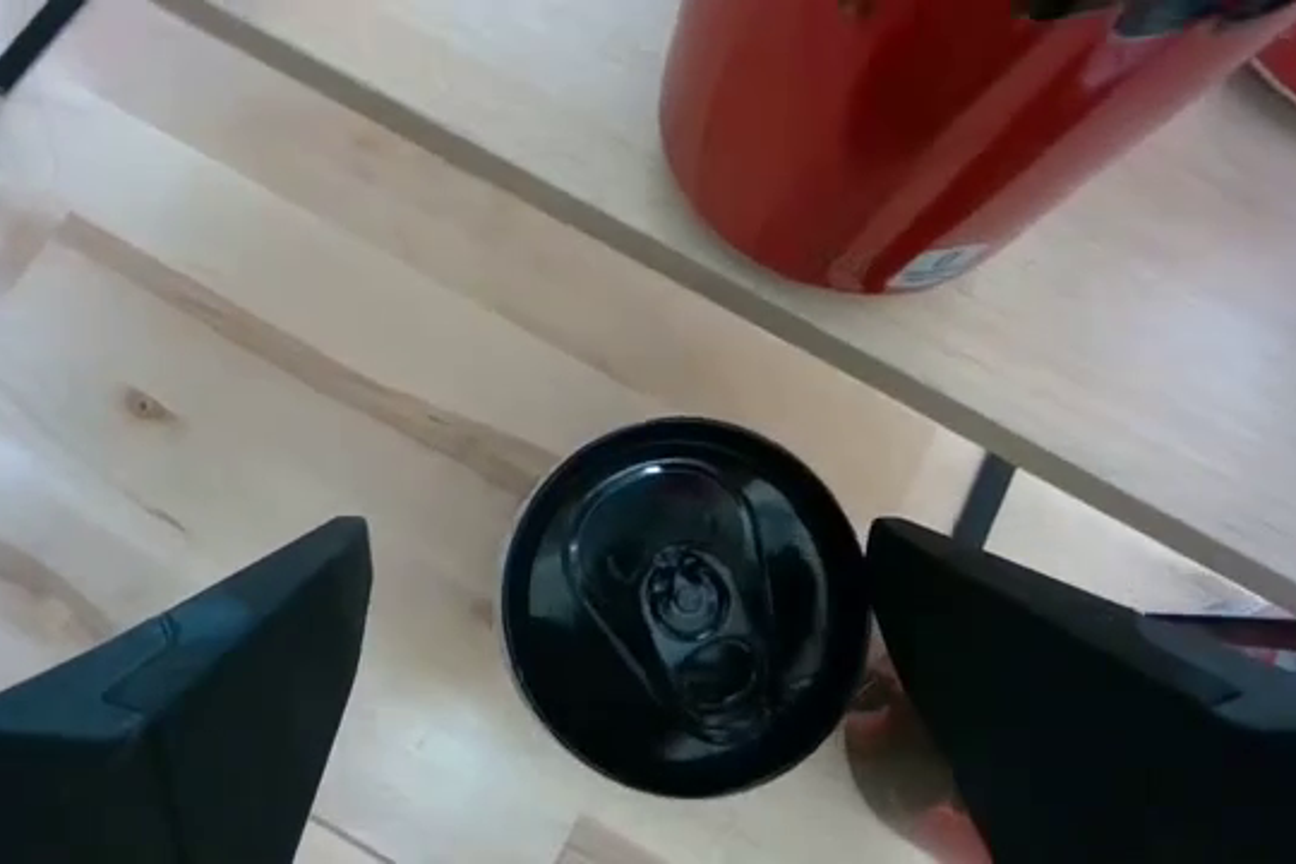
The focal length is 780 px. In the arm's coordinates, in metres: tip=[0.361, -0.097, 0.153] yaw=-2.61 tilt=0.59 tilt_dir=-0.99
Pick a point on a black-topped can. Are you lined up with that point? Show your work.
Black-topped can: at (682, 603)
Where the gripper would land: (636, 559)
Gap right in the image ≈ 0.007 m
Gap up in the image ≈ -0.006 m
Image right, in the arm's axes = (cos(yaw), sin(yaw)) = (cos(-2.61), sin(-2.61)) = (-0.862, -0.507)
Image up, in the arm's axes = (-sin(yaw), cos(yaw)) = (0.507, -0.862)
Move = gap right · image right + gap up · image up = 0.007 · (-0.862, -0.507) + (-0.006) · (0.507, -0.862) = (-0.009, 0.002) m
New position = tip + move = (0.361, -0.097) + (-0.009, 0.002) = (0.352, -0.095) m
Length of the move = √((-0.009)² + 0.002²) = 0.009 m
Lined up (within 0.02 m)? 0.009 < 0.02, so yes
